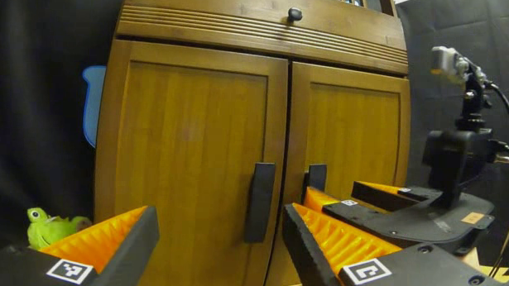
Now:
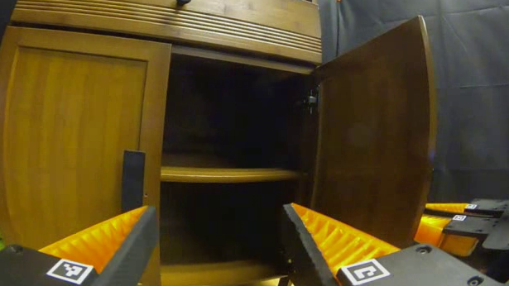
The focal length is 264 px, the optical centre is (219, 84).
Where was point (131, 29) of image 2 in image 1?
[247, 44]
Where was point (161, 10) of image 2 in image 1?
[274, 26]
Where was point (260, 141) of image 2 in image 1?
hidden
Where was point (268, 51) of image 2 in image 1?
[368, 65]
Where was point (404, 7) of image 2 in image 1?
[457, 13]
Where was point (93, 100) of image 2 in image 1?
[218, 115]
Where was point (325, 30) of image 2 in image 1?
hidden
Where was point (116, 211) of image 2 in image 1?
[234, 223]
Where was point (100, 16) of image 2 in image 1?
[217, 31]
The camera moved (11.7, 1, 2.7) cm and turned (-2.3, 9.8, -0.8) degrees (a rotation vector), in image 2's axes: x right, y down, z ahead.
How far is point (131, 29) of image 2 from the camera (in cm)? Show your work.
In image 1: (247, 44)
Lens distortion: too large to triangulate
Estimated depth: about 39.1 cm
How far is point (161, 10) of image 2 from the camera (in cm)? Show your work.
In image 1: (274, 26)
Lens distortion: too large to triangulate
Estimated depth: about 41.4 cm
